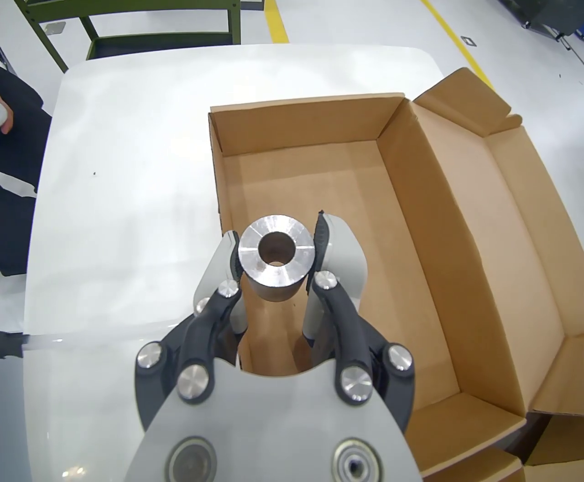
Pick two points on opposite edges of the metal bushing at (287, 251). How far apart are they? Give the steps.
Actual size ≈ 3.8 cm
Edge pixels: (245, 273), (313, 238)
Size in the image = √((313 - 245)² + (273 - 238)²) = 76 px
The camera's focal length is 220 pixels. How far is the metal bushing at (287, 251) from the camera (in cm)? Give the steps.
Distance from the camera = focal length × actual size / size in the image = 220 × 3.8 / 76 = 11.0 cm
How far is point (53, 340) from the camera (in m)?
0.192
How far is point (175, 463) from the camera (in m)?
0.042
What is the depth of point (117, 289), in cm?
21.1
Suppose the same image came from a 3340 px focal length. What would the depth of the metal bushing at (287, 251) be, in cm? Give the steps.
Distance from the camera = focal length × actual size / size in the image = 3340 × 3.8 / 76 = 167.0 cm
